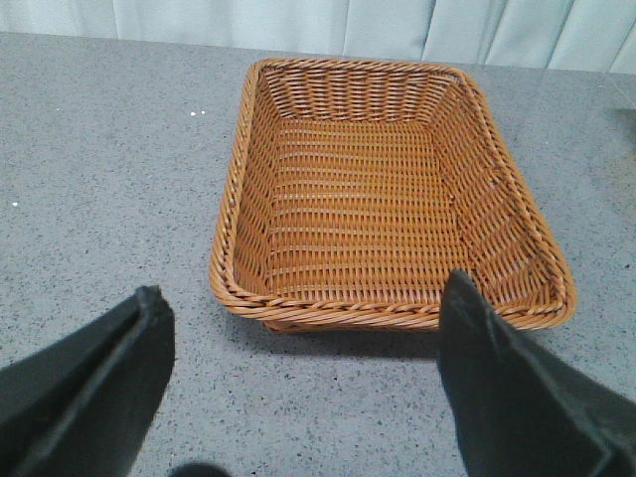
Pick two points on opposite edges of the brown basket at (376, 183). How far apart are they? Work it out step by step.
Real size: about 23.8 cm
Edges: (225, 195), (530, 195)
Size in the image = 530 - 225 = 305 px
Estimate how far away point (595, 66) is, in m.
0.719
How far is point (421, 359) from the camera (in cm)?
34.8
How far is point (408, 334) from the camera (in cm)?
36.2
